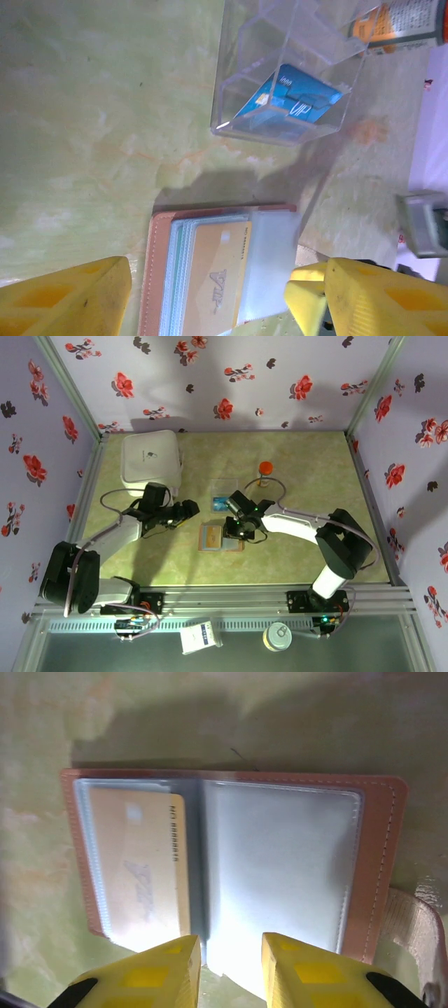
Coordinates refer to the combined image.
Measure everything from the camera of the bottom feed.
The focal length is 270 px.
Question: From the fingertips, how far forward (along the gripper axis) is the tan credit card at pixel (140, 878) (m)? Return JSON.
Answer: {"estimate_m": 0.043}

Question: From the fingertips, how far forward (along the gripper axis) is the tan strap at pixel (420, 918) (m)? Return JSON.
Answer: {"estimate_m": 0.010}

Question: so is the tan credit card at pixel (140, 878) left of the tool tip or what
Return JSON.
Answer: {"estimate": true}

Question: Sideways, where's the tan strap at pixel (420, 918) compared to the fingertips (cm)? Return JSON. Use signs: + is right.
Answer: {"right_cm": 7.0}

